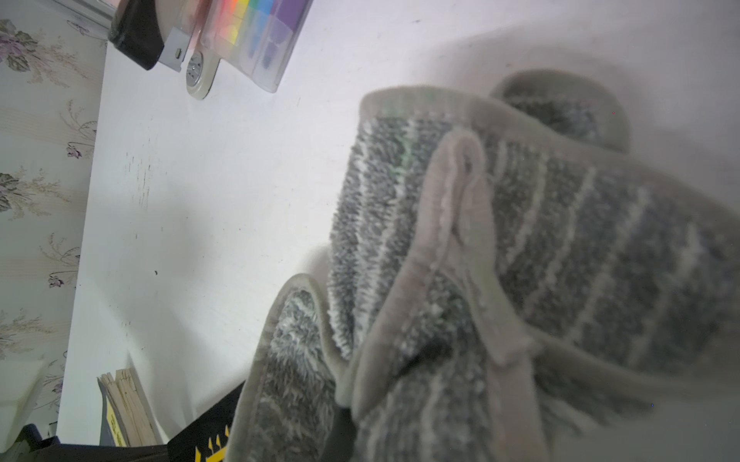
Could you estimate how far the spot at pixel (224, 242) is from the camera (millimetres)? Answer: That's 184mm.
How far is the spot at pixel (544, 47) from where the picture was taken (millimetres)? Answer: That's 82mm.
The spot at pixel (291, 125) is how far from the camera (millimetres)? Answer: Looks like 151mm.
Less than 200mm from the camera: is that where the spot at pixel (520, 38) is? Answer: yes
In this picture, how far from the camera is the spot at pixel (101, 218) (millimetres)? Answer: About 383mm from the camera.
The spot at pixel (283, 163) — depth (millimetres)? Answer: 153mm.
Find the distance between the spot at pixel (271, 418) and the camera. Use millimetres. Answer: 97mm or so.
